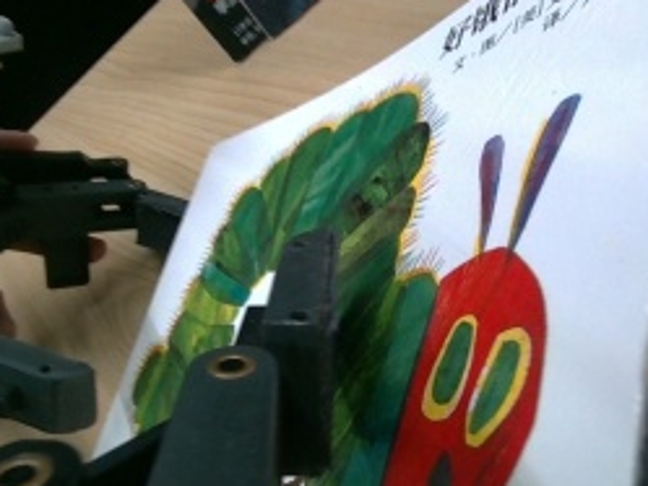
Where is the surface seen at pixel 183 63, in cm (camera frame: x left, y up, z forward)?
(9.8, 12.7, 40.4)

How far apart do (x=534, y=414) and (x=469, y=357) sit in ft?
0.047

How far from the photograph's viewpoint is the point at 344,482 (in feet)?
0.335

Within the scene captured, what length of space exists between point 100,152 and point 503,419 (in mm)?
374

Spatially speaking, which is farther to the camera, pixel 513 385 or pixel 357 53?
pixel 357 53

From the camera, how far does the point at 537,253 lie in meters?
0.072

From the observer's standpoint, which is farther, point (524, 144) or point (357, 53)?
point (357, 53)

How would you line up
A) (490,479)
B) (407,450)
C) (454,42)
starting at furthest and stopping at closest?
(454,42) → (407,450) → (490,479)

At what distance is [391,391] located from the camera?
9.5cm

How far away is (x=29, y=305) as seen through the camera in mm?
316

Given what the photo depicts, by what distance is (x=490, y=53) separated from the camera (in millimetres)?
102

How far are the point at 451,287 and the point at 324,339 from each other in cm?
2.2

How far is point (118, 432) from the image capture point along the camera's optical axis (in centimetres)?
20.7

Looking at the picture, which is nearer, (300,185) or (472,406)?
(472,406)

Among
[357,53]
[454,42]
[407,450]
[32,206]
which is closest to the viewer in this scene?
[407,450]

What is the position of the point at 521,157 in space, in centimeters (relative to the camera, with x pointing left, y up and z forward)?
(-2.9, 1.3, 8.2)

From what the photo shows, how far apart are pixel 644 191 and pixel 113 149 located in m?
0.365

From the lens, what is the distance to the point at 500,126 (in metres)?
0.089

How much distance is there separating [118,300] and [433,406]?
0.686 ft

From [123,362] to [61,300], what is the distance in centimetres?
8.6

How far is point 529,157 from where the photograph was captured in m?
0.081

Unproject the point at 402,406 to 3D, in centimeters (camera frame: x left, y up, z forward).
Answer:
(-1.4, -3.0, 10.2)

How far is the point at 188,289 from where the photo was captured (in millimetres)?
203
